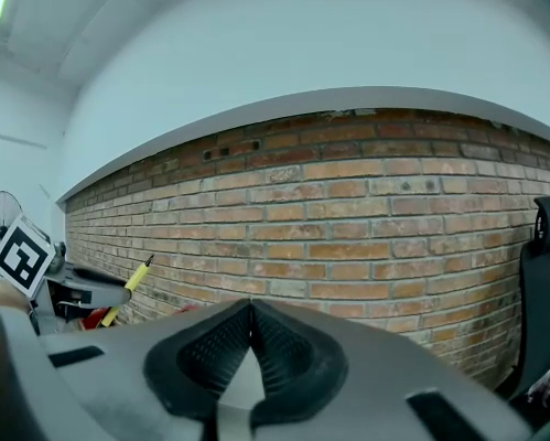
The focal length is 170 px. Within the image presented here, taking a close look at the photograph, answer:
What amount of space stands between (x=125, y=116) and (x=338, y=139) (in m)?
0.902

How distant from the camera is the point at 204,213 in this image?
1.805ft

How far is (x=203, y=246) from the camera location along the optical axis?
1.804 feet

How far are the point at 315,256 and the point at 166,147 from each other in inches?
26.02

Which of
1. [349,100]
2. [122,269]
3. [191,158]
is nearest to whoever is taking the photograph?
[349,100]

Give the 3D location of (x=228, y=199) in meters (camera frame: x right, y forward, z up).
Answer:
(-0.151, 0.528, 0.070)

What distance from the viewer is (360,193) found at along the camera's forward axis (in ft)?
1.435

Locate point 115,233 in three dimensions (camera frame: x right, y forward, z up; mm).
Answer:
(-898, 698, -86)

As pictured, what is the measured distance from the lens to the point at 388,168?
0.417 m

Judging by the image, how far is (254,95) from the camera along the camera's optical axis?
0.360 meters

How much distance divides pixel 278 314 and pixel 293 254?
393 millimetres

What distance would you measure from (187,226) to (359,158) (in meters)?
0.614

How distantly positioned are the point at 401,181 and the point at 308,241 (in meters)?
0.317

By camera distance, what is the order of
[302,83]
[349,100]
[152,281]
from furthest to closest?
[152,281]
[349,100]
[302,83]

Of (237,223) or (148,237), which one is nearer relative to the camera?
(237,223)

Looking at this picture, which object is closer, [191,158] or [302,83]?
[302,83]

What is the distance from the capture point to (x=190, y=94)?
407 mm

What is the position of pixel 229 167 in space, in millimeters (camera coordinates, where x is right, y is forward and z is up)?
(-150, 528, 180)

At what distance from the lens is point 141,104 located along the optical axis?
0.469 m

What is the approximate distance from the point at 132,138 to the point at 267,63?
573 millimetres

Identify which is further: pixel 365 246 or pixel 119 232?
pixel 119 232

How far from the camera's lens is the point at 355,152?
438mm

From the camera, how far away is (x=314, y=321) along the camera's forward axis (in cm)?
8.5
